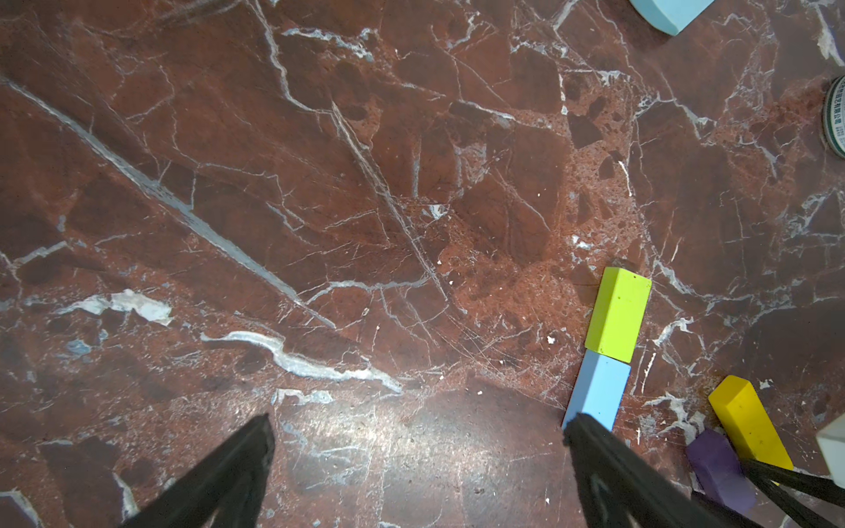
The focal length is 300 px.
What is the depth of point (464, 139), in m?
0.204
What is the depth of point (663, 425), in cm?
24.2
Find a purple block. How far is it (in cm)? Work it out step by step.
Position in the image: (711, 455)
Endpoints: (700, 483), (739, 464)
Size in pixels = sqrt((739 - 700)**2 + (483 - 464)**2) = 43 px
True size ~ 3.4 cm
Depth = focal length * true size / size in pixels = 300 * 3.4 / 43 = 23.7 cm
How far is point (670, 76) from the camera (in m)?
0.236
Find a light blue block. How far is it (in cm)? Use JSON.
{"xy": [603, 375], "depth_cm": 21.2}
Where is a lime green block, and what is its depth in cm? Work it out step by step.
Position in the image: (626, 288)
Endpoints: (606, 355), (629, 271)
Size in pixels = sqrt((629 - 606)**2 + (355 - 271)**2) = 87 px
True size ~ 5.9 cm
Depth = focal length * true size / size in pixels = 300 * 5.9 / 87 = 20.3 cm
